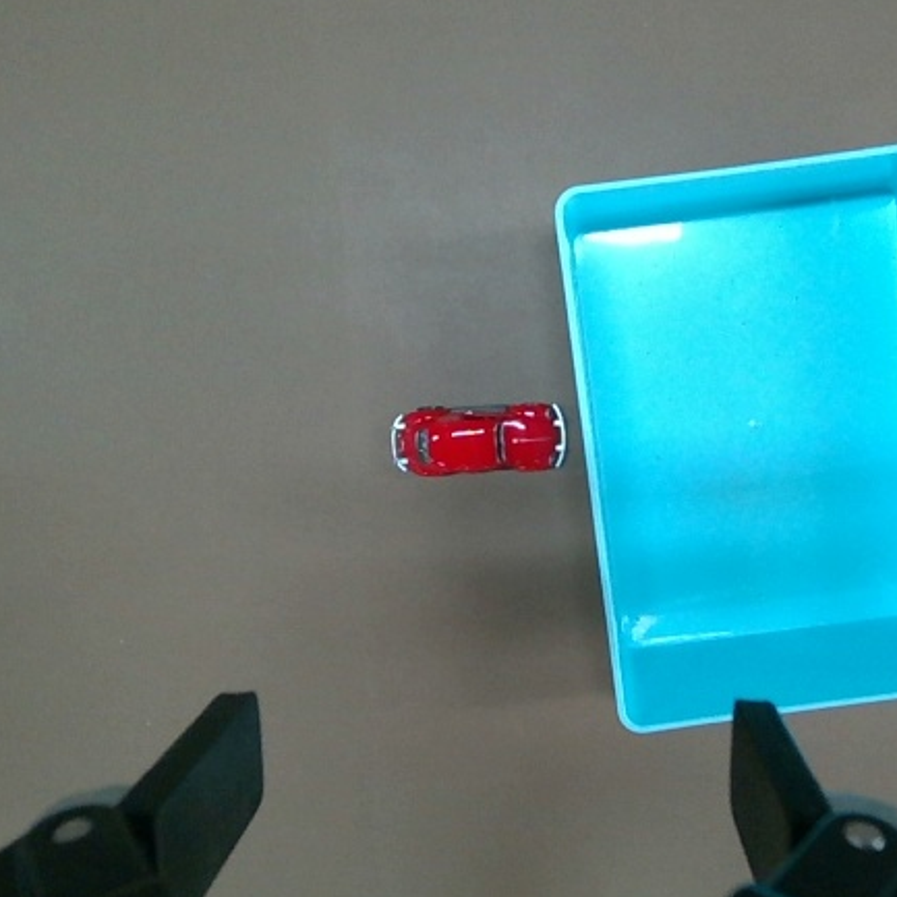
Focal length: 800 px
distance from the toy near [502, 436] to the blue box near [788, 332] is roughly 0.209 m
The length of the toy near [502, 436] is about 0.115 m.
The toy near [502, 436] has a depth from the camera of 0.515 m.
